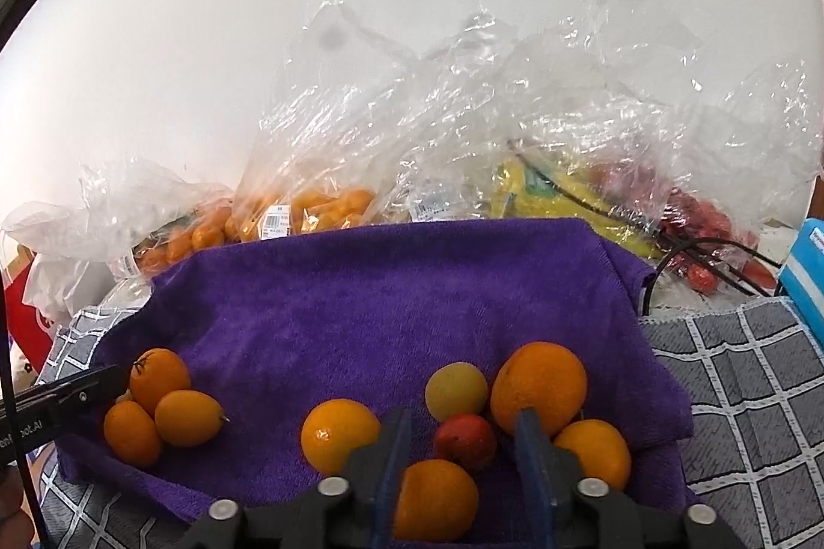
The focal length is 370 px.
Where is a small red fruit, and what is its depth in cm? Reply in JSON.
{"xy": [465, 442], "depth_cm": 13.7}
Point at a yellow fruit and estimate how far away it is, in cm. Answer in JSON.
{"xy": [457, 391], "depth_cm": 15.2}
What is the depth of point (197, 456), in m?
0.153
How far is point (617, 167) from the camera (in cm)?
22.9
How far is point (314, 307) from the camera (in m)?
0.240
